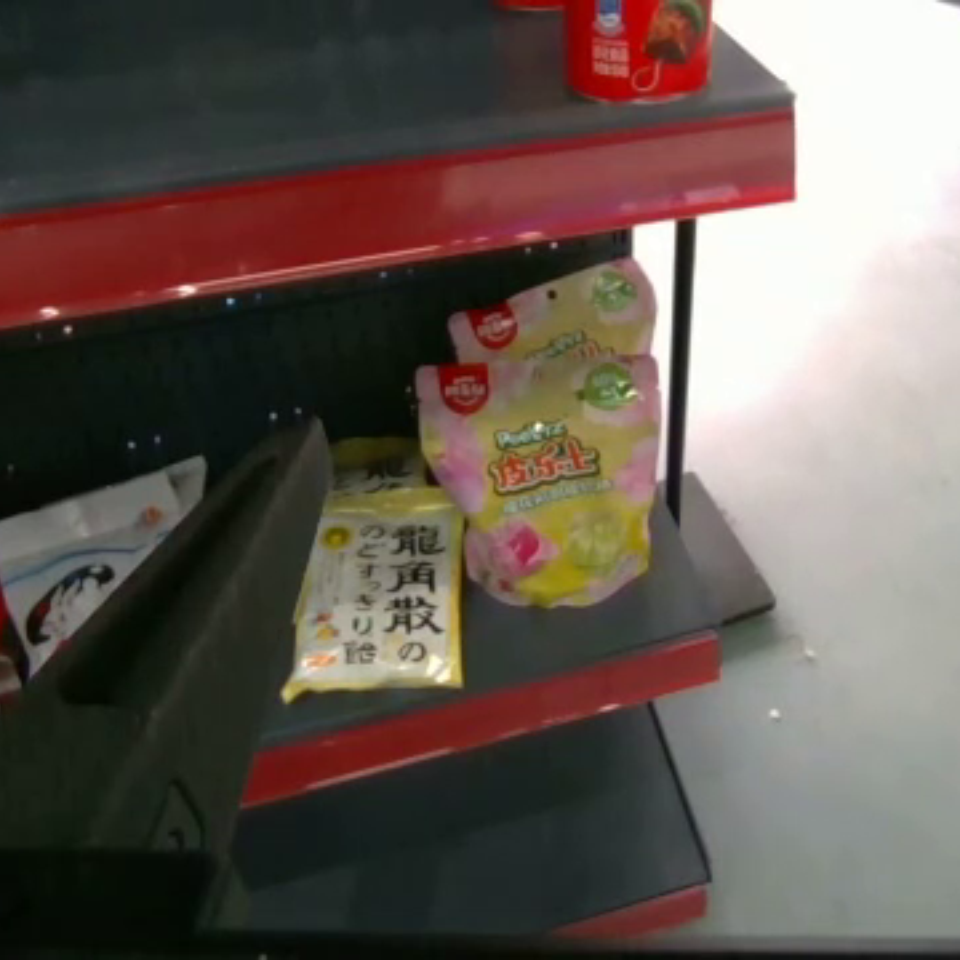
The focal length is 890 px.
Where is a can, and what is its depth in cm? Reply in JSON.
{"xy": [638, 41], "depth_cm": 36.2}
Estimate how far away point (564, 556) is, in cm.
68.0
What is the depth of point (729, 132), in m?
0.38
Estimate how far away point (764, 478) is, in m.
1.60
